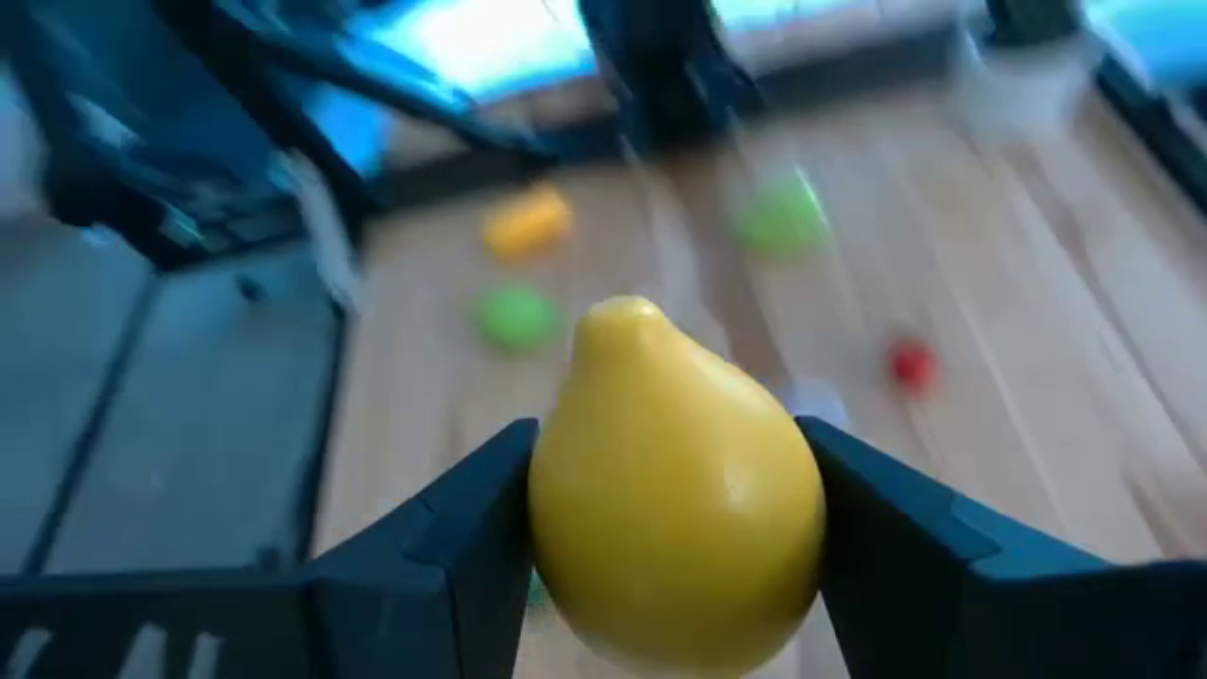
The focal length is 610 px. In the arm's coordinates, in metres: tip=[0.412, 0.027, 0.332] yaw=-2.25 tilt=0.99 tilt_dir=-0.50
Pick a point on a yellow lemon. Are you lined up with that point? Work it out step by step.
Yellow lemon: pixel (674, 487)
Where the gripper would land, going straight down: (668, 445)
Error right in the image ~ 0.005 m
Error up in the image ~ -0.018 m
Image right, in the arm's axes = (cos(yaw), sin(yaw)) = (cos(-2.25), sin(-2.25)) = (-0.628, -0.778)
Image up, in the arm's axes = (-sin(yaw), cos(yaw)) = (0.778, -0.628)
Move = error right * image right + error up * image up = 0.005 * (-0.628, -0.778) + (-0.018) * (0.778, -0.628) = (-0.017, 0.007) m
New position = tip + move = (0.412, 0.027) + (-0.017, 0.007) = (0.395, 0.034) m
Length of the move = sqrt((-0.017)**2 + 0.007**2) = 0.018 m
Lined up (within 0.02 m)? 0.018 < 0.02, so yes
